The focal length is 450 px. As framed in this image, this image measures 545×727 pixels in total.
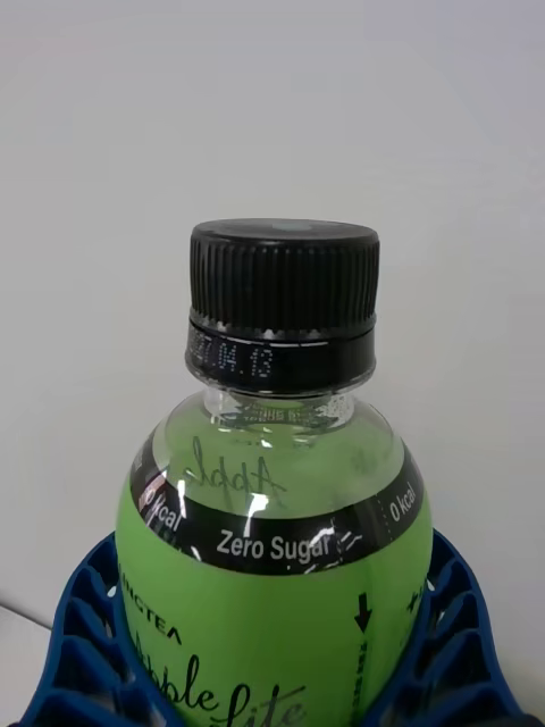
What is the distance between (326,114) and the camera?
22.4 centimetres

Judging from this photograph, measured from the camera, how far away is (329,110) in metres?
0.223

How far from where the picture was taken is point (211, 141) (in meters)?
0.245

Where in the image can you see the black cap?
(285, 299)

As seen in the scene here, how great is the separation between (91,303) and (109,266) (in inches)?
1.07

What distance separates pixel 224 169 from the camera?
0.245 metres

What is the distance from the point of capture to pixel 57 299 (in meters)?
0.290

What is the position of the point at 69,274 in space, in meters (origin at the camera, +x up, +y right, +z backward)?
(0.059, -0.127, -0.284)

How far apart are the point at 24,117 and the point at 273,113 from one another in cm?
17.0

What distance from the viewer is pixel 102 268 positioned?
0.907ft

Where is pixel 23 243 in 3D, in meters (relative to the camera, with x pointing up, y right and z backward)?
(0.082, -0.163, -0.294)

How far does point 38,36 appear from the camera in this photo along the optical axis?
0.275 metres

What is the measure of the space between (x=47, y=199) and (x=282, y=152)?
15.8cm

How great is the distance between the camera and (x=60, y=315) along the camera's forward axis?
28.9cm

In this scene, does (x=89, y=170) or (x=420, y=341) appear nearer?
(x=420, y=341)

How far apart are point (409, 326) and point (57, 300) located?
220 millimetres
